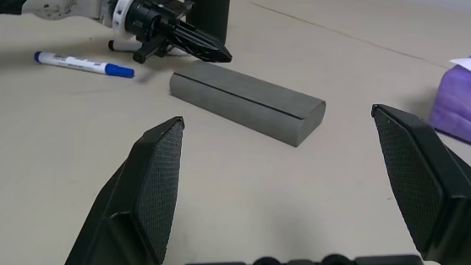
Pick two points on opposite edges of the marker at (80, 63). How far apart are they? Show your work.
Actual size: about 11.2 cm
Opposite edges: (35, 56), (133, 73)
Size in the image = sqrt((133 - 35)^2 + (73 - 56)^2) = 99 px
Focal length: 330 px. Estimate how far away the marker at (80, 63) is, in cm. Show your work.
Distance = focal length * actual size / size in the image = 330 * 11.2 / 99 = 37.3 cm
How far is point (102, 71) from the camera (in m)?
0.35
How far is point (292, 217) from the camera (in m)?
0.23
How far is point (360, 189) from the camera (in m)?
0.27
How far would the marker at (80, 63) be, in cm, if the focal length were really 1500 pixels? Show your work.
Distance = focal length * actual size / size in the image = 1500 * 11.2 / 99 = 169.7 cm
